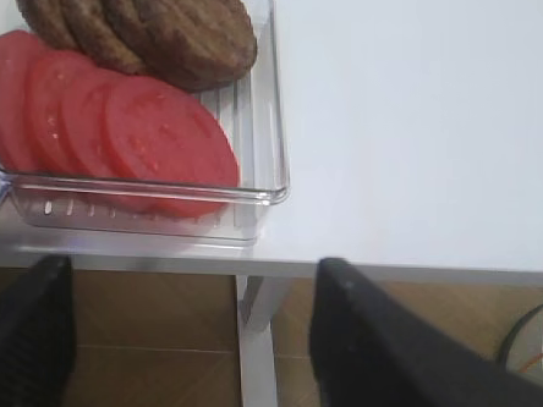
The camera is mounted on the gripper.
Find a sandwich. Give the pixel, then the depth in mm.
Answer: No sandwich visible.
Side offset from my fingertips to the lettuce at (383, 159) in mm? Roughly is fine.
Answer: Not in the image.
